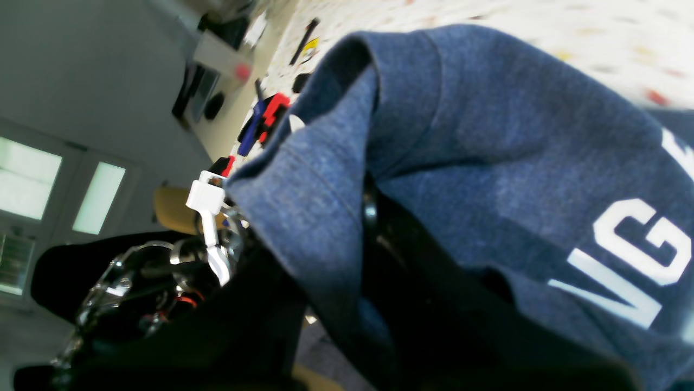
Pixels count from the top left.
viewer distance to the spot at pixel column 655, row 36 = 0.184 metres
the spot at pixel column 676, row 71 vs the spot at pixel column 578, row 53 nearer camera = the spot at pixel column 676, row 71
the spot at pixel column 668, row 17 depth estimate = 0.182 metres
